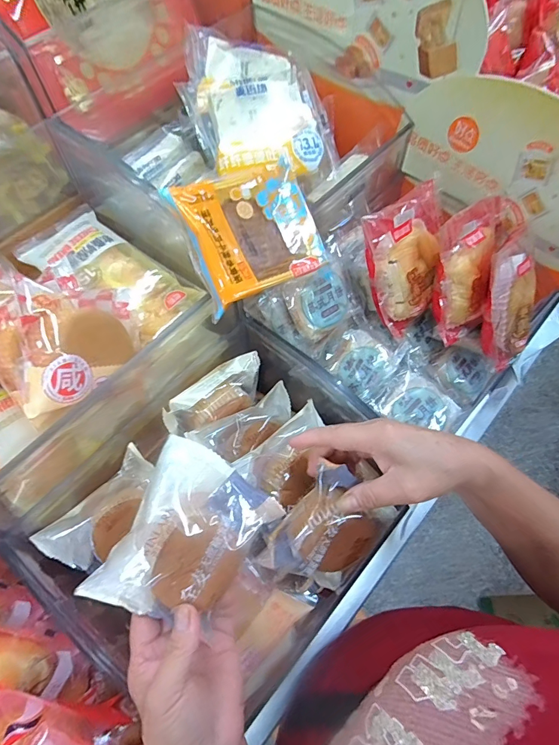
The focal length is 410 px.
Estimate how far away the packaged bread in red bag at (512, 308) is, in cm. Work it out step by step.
Edge pixels: (522, 230), (498, 370)
Physical size ≈ 14.9 cm
Size in the image = sqrt((522 - 498)^2 + (370 - 230)^2) = 142 px
Distance = focal length * physical size / size in the image = 410 * 14.9 / 142 = 43.0 cm
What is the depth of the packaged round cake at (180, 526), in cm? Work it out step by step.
Edge pixels: (225, 460), (133, 614)
Physical size ≈ 13.4 cm
Size in the image = sqrt((225 - 133)^2 + (614 - 460)^2) = 179 px
Distance = focal length * physical size / size in the image = 410 * 13.4 / 179 = 30.7 cm
